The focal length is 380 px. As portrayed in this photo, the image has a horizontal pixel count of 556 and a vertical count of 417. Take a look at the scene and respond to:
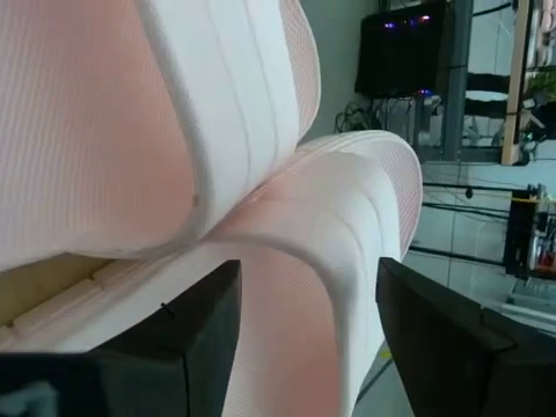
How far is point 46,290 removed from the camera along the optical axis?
0.12 m

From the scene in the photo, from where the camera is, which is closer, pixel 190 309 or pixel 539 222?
pixel 190 309

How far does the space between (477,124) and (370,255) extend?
2.61 meters

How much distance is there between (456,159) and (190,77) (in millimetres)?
2543

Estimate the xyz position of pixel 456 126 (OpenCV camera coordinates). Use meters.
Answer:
(1.080, -0.493, 2.259)

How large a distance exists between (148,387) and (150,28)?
0.07m

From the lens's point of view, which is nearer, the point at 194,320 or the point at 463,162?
the point at 194,320

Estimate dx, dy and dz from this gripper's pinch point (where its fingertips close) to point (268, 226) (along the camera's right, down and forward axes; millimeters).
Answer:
(-12, -14, 2)

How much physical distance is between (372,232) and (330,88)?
6.800ft

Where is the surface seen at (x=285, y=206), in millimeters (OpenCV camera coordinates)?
(2, -1, 121)

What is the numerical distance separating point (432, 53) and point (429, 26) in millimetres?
157

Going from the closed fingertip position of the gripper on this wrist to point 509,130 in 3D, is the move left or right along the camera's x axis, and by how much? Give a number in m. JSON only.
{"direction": "right", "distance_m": 1.263}

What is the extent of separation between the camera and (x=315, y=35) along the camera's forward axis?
190.8 cm

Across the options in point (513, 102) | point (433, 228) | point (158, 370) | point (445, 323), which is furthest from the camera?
point (433, 228)

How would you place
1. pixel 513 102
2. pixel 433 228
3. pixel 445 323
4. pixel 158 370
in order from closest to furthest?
pixel 158 370 → pixel 445 323 → pixel 513 102 → pixel 433 228

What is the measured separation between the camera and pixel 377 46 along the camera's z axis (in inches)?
88.17

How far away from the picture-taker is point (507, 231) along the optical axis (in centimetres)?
233.6

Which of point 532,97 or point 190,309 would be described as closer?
point 190,309

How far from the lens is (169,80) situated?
78 mm

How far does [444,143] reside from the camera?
2.33 metres

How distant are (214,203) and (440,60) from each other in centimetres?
231.3

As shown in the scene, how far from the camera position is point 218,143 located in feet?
0.30

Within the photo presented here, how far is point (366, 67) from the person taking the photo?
2286mm

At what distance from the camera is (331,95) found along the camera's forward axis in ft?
6.88

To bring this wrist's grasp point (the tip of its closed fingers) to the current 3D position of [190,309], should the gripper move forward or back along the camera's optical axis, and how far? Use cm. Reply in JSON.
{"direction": "back", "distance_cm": 3.7}

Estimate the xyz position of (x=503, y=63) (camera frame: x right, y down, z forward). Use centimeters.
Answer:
(145.0, -93.6, 240.5)

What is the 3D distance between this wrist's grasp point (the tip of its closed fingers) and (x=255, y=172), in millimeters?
34
